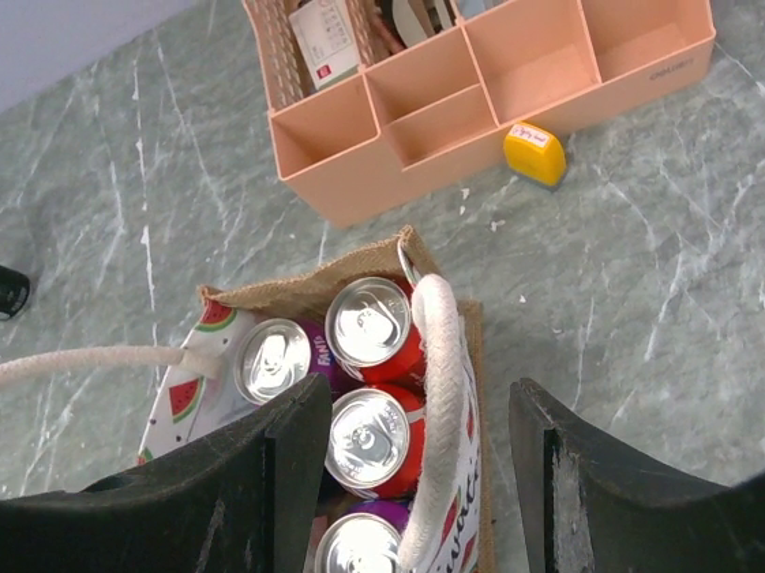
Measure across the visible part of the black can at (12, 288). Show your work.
True size ≈ 4.9 cm
Opposite edges: (12, 270), (12, 317)
Size in pixels = 317 − 270 = 47 px
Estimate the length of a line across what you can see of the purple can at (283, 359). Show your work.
True size ≈ 6.3 cm
Opposite edges: (234, 365), (332, 354)
Size in pixels = √((332 − 234)² + (365 − 354)²) = 99 px
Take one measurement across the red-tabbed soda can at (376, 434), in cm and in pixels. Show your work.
True size ≈ 6.2 cm
Opposite edges: (369, 498), (383, 385)
Size in pixels = √((383 − 369)² + (498 − 385)²) = 114 px
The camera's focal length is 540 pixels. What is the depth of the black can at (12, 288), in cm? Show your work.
Depth = focal length × true size ÷ size in pixels = 540 × 4.9 ÷ 47 = 56.3 cm
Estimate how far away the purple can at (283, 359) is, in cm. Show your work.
Depth = focal length × true size ÷ size in pixels = 540 × 6.3 ÷ 99 = 34.4 cm
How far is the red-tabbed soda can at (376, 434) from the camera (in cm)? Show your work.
Depth = focal length × true size ÷ size in pixels = 540 × 6.2 ÷ 114 = 29.4 cm
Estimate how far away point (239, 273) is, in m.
0.50
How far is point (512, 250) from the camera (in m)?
0.42
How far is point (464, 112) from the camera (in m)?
0.42
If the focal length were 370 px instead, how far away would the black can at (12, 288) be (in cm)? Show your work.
Depth = focal length × true size ÷ size in pixels = 370 × 4.9 ÷ 47 = 38.6 cm
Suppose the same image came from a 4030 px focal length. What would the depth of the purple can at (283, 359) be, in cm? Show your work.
Depth = focal length × true size ÷ size in pixels = 4030 × 6.3 ÷ 99 = 256.5 cm
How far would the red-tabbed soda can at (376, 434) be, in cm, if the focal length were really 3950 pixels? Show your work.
Depth = focal length × true size ÷ size in pixels = 3950 × 6.2 ÷ 114 = 214.8 cm
